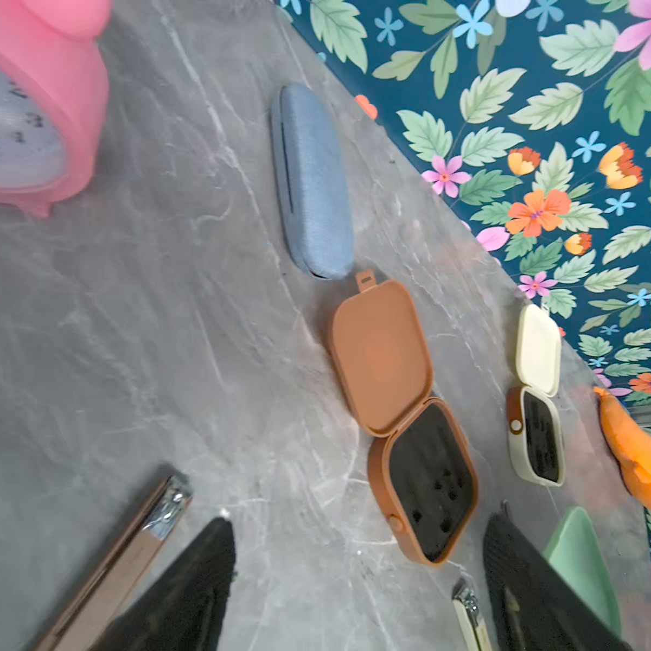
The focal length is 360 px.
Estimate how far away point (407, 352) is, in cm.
32.3
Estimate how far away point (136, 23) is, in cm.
25.2
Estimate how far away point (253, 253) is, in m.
0.267
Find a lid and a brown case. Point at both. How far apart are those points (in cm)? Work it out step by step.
Lid: at (537, 358), depth ≈ 49.7 cm
Brown case: at (378, 344), depth ≈ 29.7 cm
Gap across the image ≈ 22.6 cm
Depth gap = 49.7 - 29.7 = 20.0 cm
Distance = √(gap across the image² + depth gap²) = √(22.6² + 20.0²) = 30.2 cm
